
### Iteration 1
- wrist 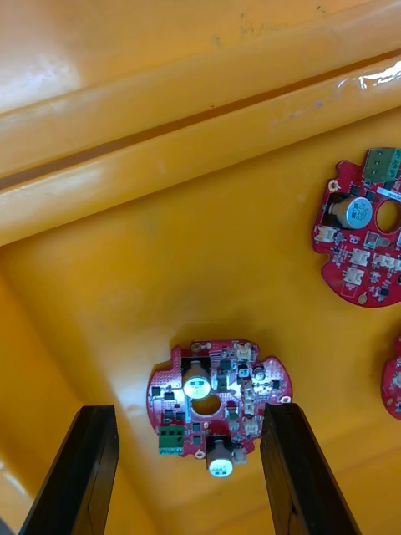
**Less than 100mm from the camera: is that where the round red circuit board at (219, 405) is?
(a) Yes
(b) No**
b

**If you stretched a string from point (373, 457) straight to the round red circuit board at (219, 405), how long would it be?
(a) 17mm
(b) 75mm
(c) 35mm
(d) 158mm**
d

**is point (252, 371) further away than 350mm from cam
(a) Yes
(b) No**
b


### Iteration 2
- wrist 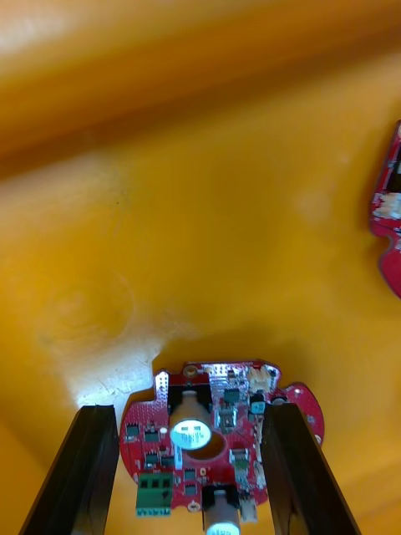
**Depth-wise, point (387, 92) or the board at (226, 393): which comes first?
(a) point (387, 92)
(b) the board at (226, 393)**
a


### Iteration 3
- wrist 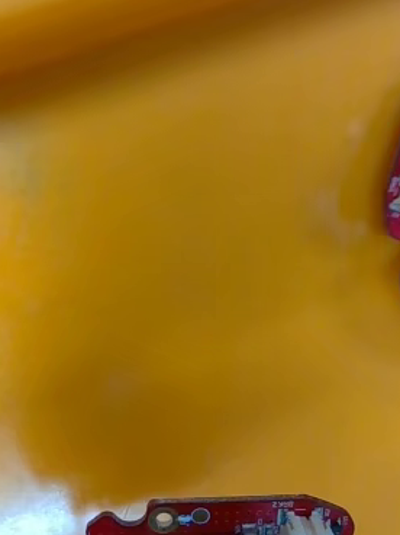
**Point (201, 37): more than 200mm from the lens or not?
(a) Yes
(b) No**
b

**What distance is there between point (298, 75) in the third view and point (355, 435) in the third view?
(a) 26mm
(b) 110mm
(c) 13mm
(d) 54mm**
b

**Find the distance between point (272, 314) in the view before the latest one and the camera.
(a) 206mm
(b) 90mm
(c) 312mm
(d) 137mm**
d

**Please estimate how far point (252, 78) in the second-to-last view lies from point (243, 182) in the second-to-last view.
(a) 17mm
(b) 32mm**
b

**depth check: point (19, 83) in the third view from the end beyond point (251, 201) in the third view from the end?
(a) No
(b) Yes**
a

